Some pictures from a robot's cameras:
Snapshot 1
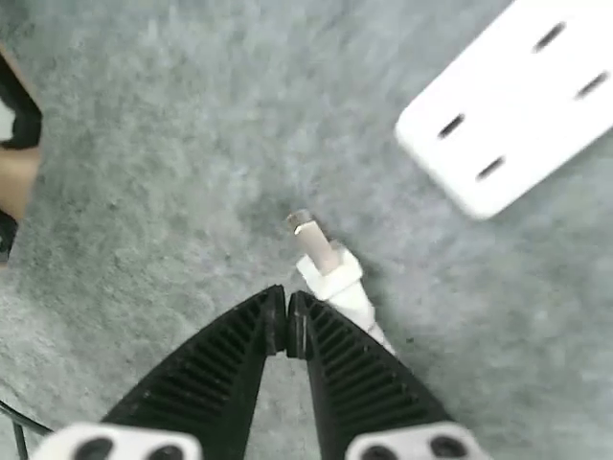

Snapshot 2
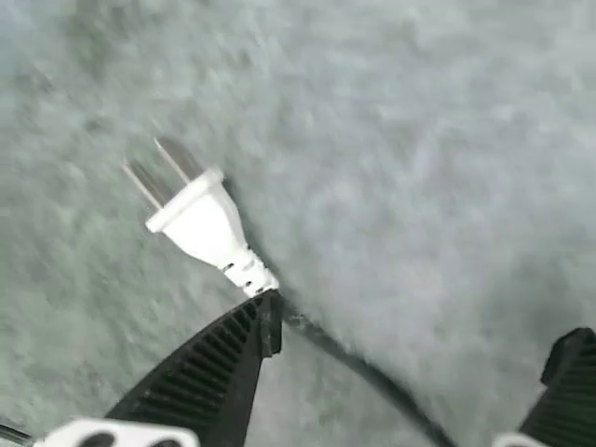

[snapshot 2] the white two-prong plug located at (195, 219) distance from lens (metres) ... 0.118
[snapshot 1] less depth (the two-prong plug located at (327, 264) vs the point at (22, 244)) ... two-prong plug located at (327, 264)
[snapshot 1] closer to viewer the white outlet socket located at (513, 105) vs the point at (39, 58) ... white outlet socket located at (513, 105)
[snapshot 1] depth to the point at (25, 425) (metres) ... 0.212
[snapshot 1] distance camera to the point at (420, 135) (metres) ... 0.095
